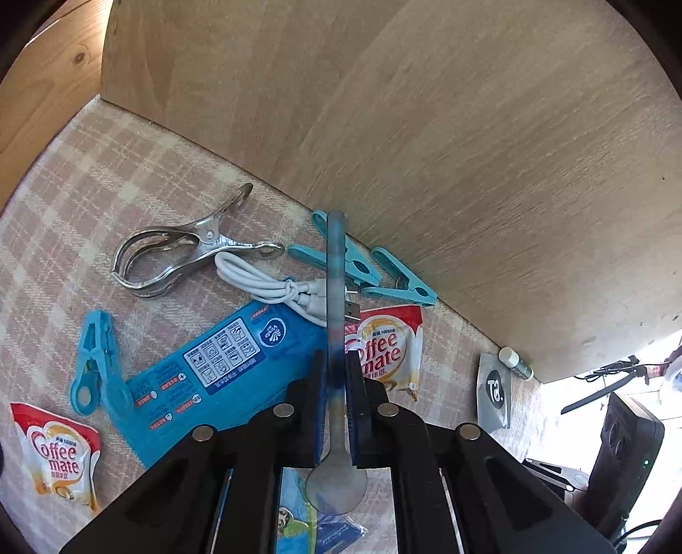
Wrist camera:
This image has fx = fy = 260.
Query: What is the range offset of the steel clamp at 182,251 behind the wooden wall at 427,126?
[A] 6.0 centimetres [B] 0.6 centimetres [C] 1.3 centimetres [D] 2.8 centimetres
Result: D
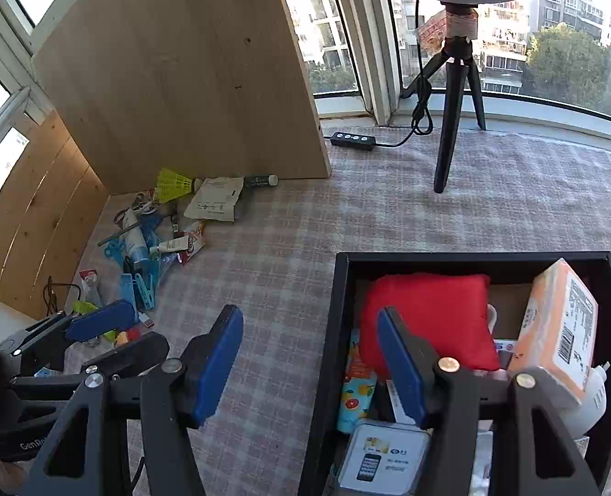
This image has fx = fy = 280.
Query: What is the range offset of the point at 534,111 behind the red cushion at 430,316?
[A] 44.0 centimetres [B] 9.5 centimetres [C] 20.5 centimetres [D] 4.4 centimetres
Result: B
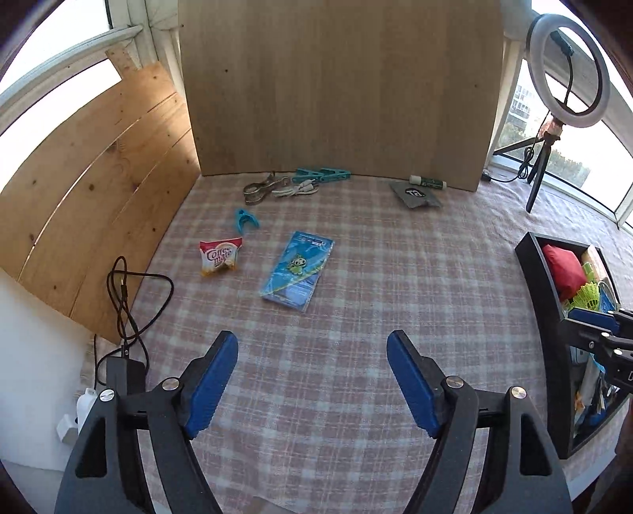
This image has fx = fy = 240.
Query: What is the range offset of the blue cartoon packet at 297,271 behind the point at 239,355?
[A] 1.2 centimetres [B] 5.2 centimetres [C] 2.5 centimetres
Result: B
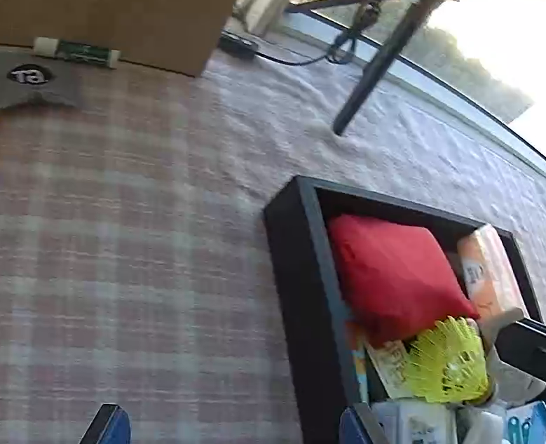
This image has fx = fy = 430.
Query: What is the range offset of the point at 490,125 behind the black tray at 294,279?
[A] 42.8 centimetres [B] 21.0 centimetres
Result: A
